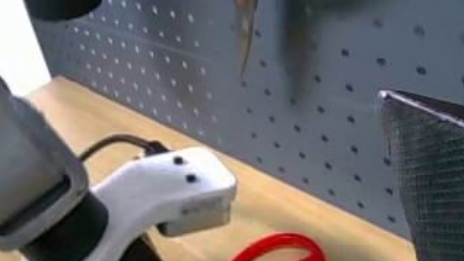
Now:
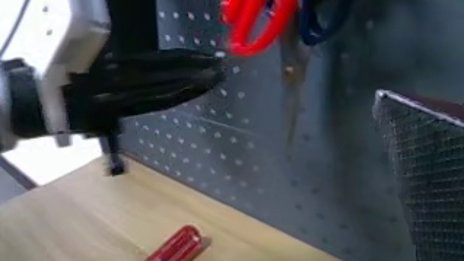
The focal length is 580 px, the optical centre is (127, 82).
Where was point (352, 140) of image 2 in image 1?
[310, 66]
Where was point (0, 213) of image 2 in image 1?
out of view
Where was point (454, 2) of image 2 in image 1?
out of view
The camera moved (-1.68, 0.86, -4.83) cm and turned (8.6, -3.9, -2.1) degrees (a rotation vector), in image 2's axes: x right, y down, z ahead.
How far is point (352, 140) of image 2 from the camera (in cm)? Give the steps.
Same point in image 1: (310, 66)
Lens distortion: small
With the camera's turn undone = (310, 66) rotated by (-8.6, 3.9, 2.1) degrees = (355, 162)
Disparity in y = 162 − 140 = 22 px
Pixels from centre = 162 − 82 = 80 px
Depth = (focal length × move down − pixels from centre × move ahead) / disparity = (580 × 0.86 − 80 × (-4.83)) / 22 = (498.8 − (-386.4)) / 22 = 885.2 / 22 = 40.2 cm
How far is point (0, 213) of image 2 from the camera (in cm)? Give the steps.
Same point in image 1: out of view, so can't triangulate
Depth by eye ≈ 73.9 cm
